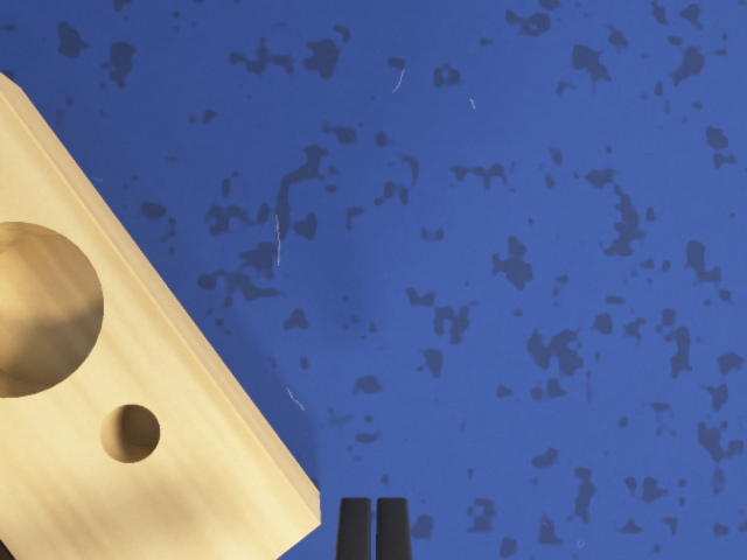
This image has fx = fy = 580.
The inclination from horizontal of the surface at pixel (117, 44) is 0 degrees.
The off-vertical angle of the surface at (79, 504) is 90 degrees.
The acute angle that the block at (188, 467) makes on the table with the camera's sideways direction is 54 degrees.
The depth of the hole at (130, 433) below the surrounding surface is 1.3 centimeters.
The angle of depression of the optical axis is 83 degrees.
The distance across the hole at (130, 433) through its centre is 1.1 centimeters.
